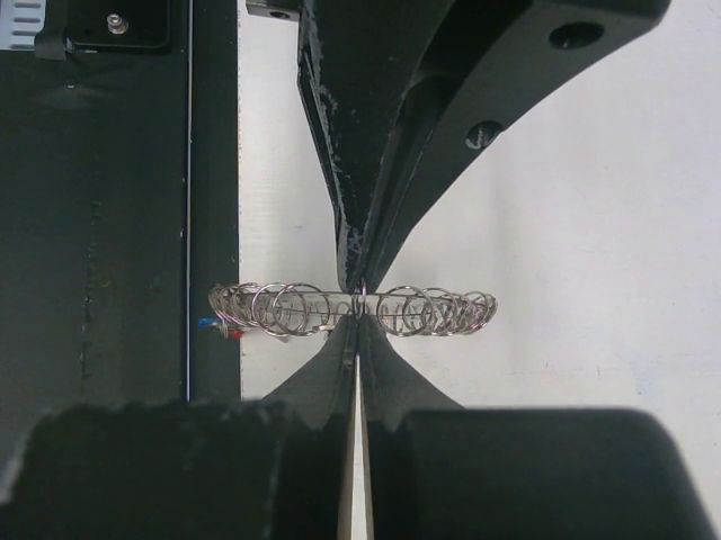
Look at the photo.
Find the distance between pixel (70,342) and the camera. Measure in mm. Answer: It's roughly 281 mm from the lens.
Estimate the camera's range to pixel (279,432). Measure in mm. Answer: Roughly 34 mm from the viewpoint.
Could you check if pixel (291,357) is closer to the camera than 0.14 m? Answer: No.
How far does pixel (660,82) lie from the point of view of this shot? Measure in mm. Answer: Around 394 mm.
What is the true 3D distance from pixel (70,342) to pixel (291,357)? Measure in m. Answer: It comes to 0.142 m.
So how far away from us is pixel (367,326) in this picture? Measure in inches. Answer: Looks like 5.2 in.
